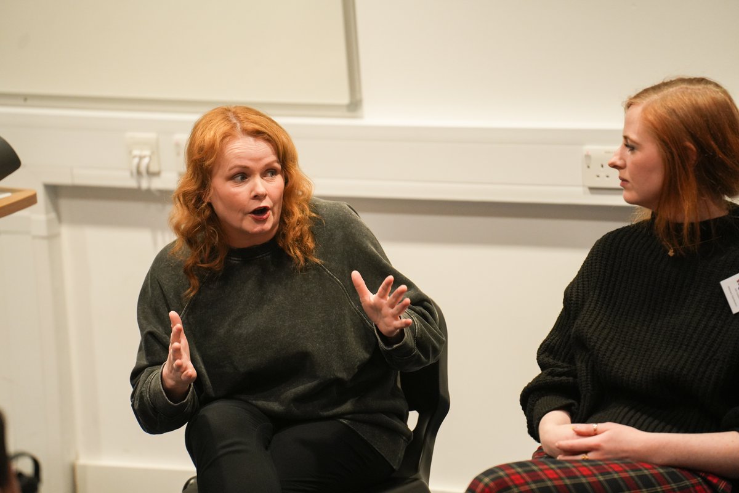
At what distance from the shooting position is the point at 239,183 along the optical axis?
4109 mm

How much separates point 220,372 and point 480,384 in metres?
1.82

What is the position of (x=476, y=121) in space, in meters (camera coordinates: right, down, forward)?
(0.33, -0.38, 5.38)

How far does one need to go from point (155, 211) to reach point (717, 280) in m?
2.96

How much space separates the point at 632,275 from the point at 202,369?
1.02m

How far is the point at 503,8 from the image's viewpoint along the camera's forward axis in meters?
5.18

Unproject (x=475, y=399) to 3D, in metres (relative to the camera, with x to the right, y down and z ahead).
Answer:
(0.35, 0.50, 5.87)

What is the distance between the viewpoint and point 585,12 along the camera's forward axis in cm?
506

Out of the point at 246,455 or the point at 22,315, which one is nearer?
the point at 246,455

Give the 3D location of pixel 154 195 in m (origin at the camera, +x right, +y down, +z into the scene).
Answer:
(-0.73, -0.18, 6.08)

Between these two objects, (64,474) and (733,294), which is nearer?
(733,294)

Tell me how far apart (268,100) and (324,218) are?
1.45 meters

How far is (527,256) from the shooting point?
18.2 ft

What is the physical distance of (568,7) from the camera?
16.7ft

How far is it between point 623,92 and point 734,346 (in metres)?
1.80

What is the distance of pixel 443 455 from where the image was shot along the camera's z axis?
19.7ft

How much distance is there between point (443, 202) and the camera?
5.62 metres

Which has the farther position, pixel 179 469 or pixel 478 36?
pixel 179 469

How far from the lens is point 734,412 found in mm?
3402

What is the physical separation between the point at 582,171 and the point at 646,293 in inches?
56.8

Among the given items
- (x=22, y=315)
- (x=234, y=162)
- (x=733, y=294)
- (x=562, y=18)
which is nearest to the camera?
(x=733, y=294)

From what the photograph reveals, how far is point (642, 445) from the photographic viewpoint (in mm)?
3402

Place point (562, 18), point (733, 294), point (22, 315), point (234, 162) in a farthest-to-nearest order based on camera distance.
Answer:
point (22, 315)
point (562, 18)
point (234, 162)
point (733, 294)
